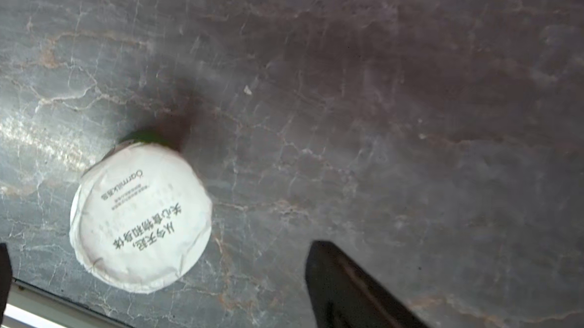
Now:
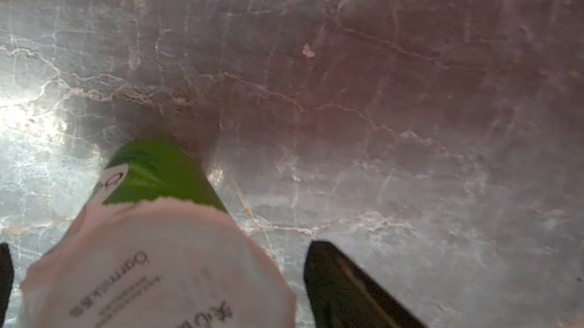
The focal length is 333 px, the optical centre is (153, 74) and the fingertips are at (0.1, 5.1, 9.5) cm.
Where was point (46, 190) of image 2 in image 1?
[76, 157]
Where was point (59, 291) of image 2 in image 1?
[98, 183]
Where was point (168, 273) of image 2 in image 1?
[152, 184]
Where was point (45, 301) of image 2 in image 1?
[91, 187]
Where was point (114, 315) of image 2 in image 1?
[122, 204]
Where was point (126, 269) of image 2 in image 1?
[131, 178]
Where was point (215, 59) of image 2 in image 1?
[191, 88]
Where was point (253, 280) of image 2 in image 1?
[193, 193]
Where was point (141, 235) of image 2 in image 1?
[141, 160]
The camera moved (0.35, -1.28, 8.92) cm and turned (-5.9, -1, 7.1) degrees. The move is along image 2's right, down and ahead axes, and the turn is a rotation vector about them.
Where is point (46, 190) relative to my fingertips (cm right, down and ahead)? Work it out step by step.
Same point in image 1: (76, 157)
Lens distortion: small
Corrected for the turn = (76, 157) rotated by (5.9, 1, -7.1) degrees = (92, 129)
Shift in y = 129 - 190 = -61 px
Pixels from centre = 129 - 74 = 55 px
Depth = (focal length · move down - pixels from centre · move ahead) / shift = (333 · (-1.28) - 55 · 8.92) / (-61) = (-426.24 - 490.6) / (-61) = -916.84 / (-61) = 15.0 cm
Right of the camera ≈ -4.9 cm
Down from the camera ≈ 4.9 cm
From the fingertips = (right, down, depth) - fingertips = (-4.9, 4.9, 15.0) - (0.1, 5.1, 9.5) = (-5.0, -0.2, 5.5) cm
Between the fingers? no
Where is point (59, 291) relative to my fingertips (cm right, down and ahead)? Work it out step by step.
Same point in image 1: (98, 183)
Lens distortion: small
Corrected for the turn = (98, 183) rotated by (5.9, 1, -7.1) degrees = (117, 151)
Shift in y = 151 - 291 = -140 px
Pixels from centre = 151 - 74 = 77 px
Depth = (focal length · move down - pixels from centre · move ahead) / shift = (333 · (-1.28) - 77 · 8.92) / (-140) = (-426.24 - 686.84) / (-140) = -1113.08 / (-140) = 8.0 cm
Right of the camera ≈ -2.3 cm
Down from the camera ≈ 4.8 cm
From the fingertips = (right, down, depth) - fingertips = (-2.3, 4.8, 8.0) - (0.1, 5.1, 9.5) = (-2.4, -0.3, -1.5) cm
Between the fingers? maybe
